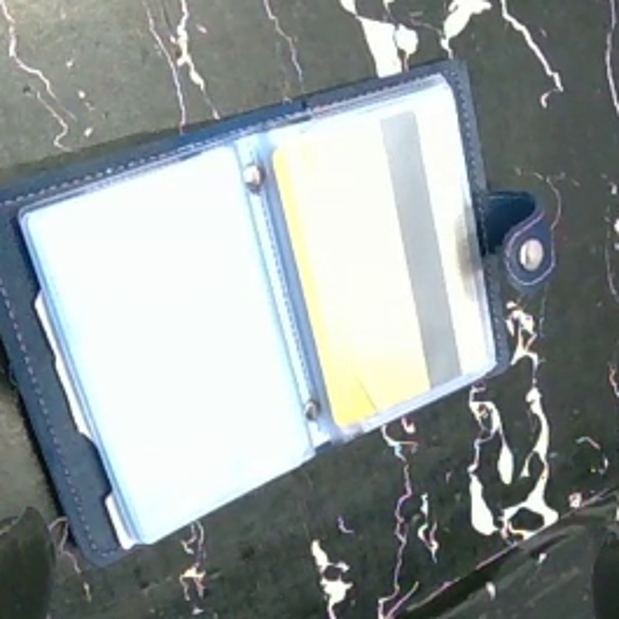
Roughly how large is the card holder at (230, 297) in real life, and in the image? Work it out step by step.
True size ≈ 15.9 cm
Opposite edges: (20, 387), (541, 214)
Size in the image = √((541 - 20)² + (387 - 214)²) = 549 px
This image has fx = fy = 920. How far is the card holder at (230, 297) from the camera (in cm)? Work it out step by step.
Distance = focal length · true size / size in the image = 920 · 15.9 / 549 = 26.6 cm
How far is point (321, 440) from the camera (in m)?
0.28
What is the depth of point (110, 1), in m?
0.23
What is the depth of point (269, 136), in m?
0.25
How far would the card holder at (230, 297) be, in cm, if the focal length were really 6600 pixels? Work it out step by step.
Distance = focal length · true size / size in the image = 6600 · 15.9 / 549 = 191.1 cm
